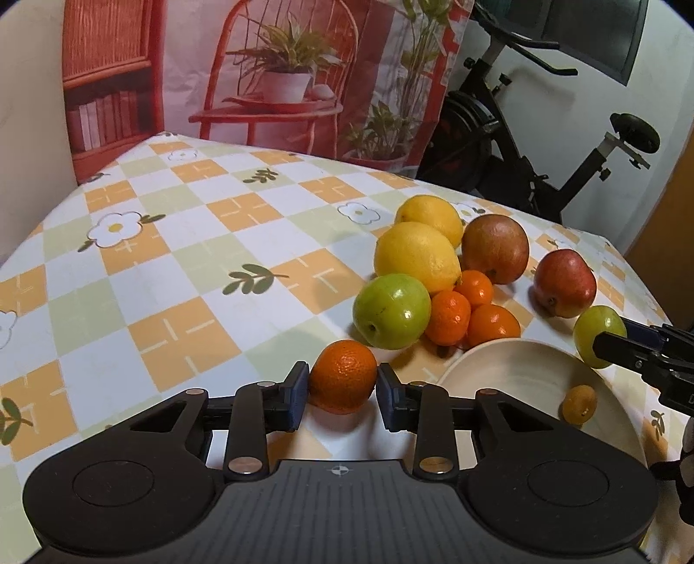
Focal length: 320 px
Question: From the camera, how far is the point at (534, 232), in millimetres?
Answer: That's 409 mm.

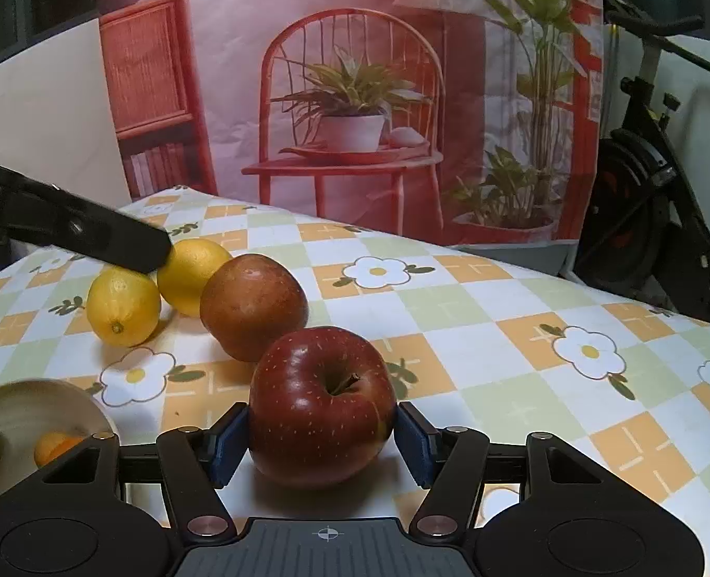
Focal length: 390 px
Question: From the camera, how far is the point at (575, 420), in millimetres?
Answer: That's 182 mm.

